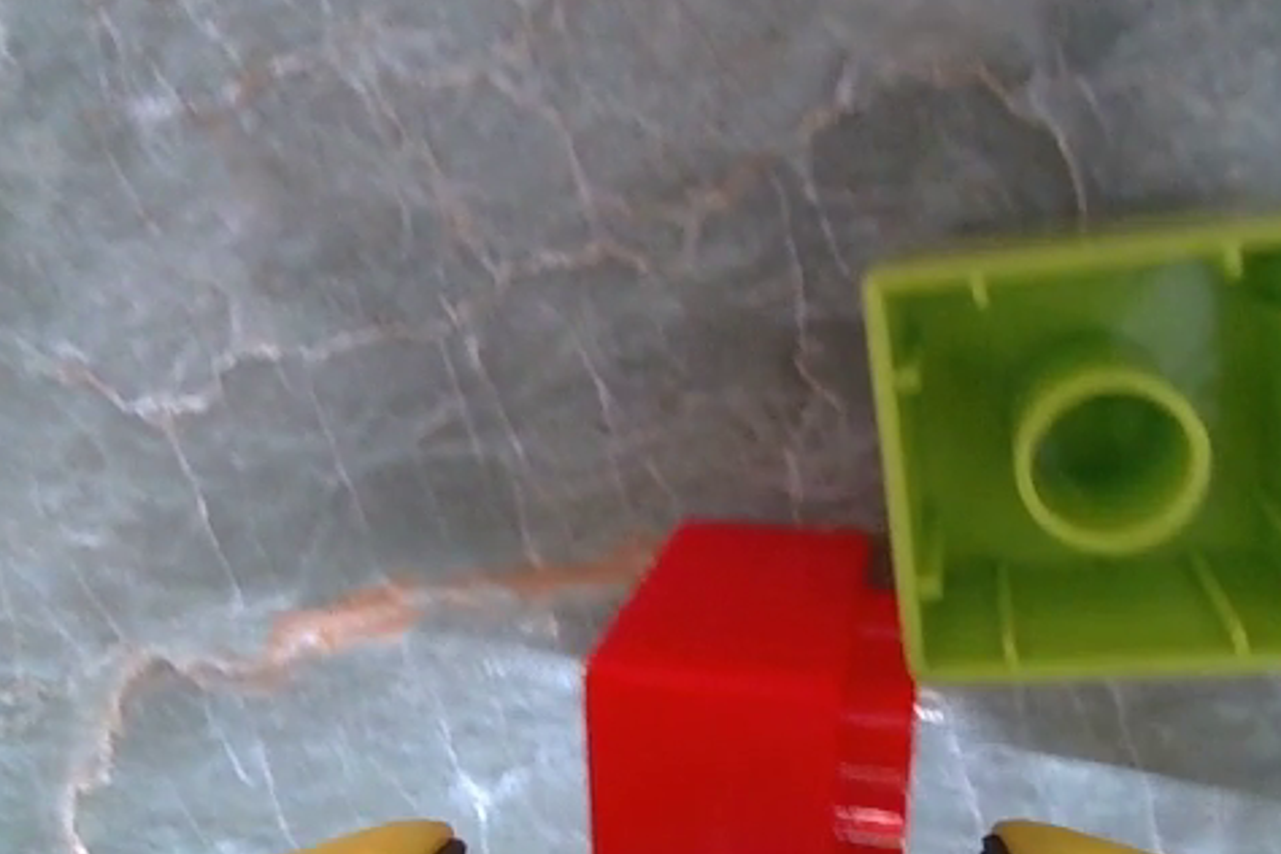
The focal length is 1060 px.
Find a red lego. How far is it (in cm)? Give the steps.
Location: (747, 847)
Endpoints: (590, 825), (906, 825)
Apparent size = 906 - 590 = 316 px
Physical size ≈ 2.4 cm
Distance from the camera = focal length * physical size / apparent size = 1060 * 2.4 / 316 = 8.1 cm
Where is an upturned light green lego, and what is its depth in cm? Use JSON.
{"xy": [1120, 447], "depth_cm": 8.4}
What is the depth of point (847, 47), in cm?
9.0
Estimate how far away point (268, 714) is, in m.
0.126
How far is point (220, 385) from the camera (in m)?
0.114
